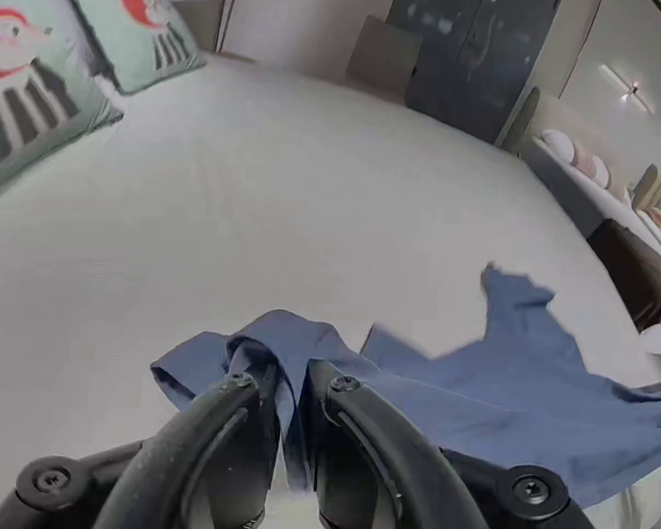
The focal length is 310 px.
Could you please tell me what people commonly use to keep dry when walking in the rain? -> An umbrella or raincoat
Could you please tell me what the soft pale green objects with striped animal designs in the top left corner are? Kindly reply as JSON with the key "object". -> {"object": "pillows"}
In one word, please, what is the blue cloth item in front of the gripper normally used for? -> Wearing
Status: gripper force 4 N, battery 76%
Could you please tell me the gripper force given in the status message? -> 4 N
For this image, determine the depth of the T-shirt seen at (512, 392). -> 12.8 in
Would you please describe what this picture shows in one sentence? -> A black two-fingered gripper is at a crumpled blue garment on a large white surface that looks like a bed, with two patterned pillows at the upper left and more furniture in the background.
